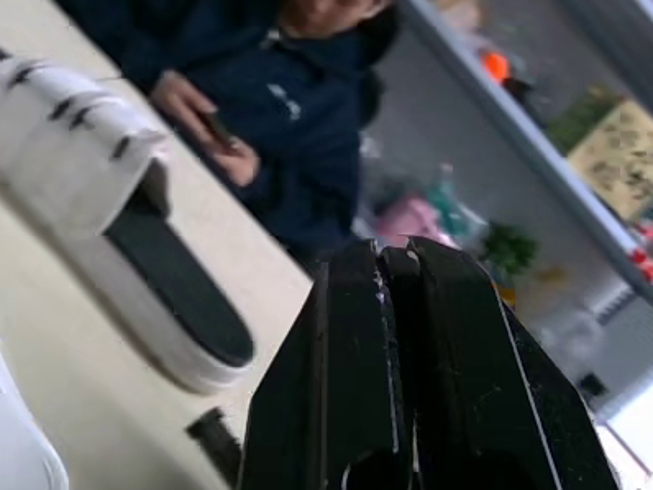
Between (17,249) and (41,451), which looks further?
(17,249)

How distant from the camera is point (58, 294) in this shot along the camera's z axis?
31.9 centimetres

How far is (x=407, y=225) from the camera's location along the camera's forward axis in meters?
1.605

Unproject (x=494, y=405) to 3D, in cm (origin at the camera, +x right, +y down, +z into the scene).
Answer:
(1.6, 1.5, 6.2)

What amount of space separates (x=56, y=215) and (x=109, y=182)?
0.033 m

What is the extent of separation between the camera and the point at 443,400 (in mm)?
63

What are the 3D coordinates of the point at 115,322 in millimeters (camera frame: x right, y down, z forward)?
(-111, 41, 345)

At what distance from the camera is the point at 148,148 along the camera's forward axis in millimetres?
353

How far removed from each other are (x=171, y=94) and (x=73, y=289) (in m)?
0.657

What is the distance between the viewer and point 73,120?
0.346 metres

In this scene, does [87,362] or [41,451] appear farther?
[87,362]

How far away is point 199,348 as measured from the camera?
0.353 m

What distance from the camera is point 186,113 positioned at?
94.9 cm

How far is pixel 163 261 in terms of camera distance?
382 millimetres

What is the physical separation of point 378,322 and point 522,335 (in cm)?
1.6

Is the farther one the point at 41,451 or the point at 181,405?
the point at 181,405

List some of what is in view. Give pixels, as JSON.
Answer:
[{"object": "seated person", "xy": [256, 81]}]

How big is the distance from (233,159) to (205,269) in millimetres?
592
